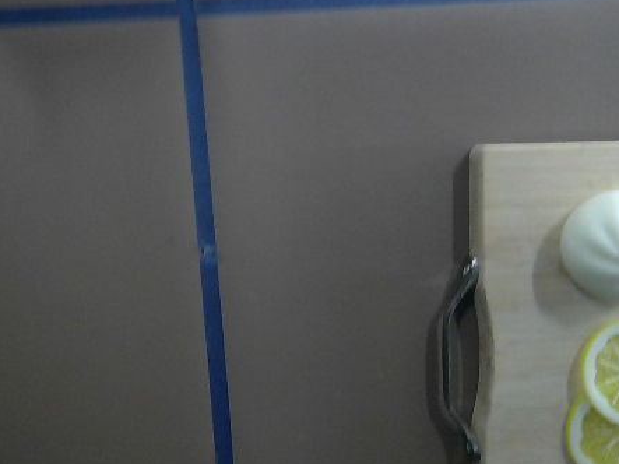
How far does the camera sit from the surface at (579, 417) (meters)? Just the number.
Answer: 0.375
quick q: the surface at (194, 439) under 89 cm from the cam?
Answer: Yes
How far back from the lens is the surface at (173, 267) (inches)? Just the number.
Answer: 14.0
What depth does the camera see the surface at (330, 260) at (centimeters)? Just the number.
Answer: 36.8
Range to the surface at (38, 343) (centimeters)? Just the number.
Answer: 34.7
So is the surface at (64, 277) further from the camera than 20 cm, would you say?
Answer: Yes
